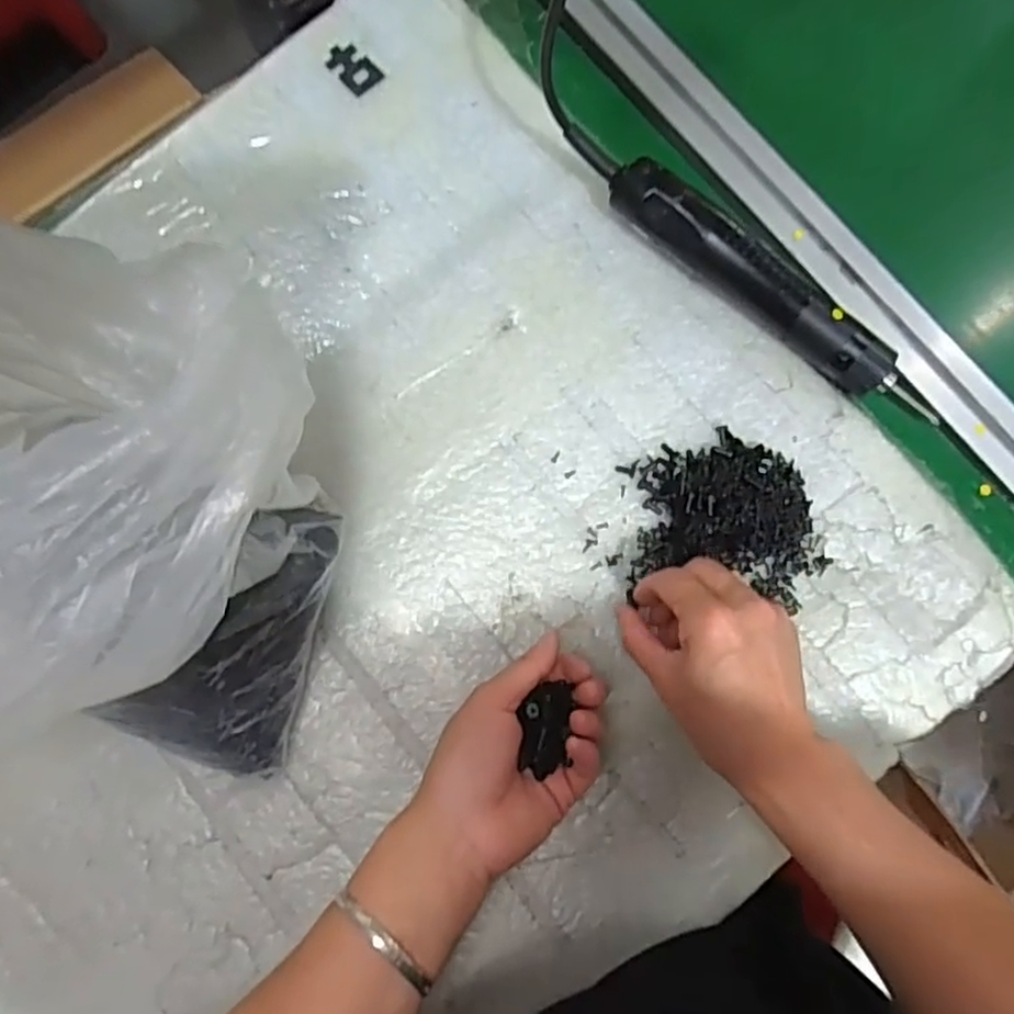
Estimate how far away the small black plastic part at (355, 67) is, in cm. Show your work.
Edge pixels: (332, 47), (373, 87)
Real size parallel to the image plane ≈ 3.9 cm
Size in the image = √((373 - 332)² + (87 - 47)²) = 57 px
Focal length ≈ 730 px
Depth = focal length · real size / size in the image = 730 · 3.9 / 57 = 49.9 cm
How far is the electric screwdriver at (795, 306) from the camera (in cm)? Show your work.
Edge pixels: (616, 170), (937, 424)
Real size parallel to the image plane ≈ 24.7 cm
Size in the image = √((937 - 616)² + (424 - 170)²) = 409 px
Depth = focal length · real size / size in the image = 730 · 24.7 / 409 = 44.1 cm
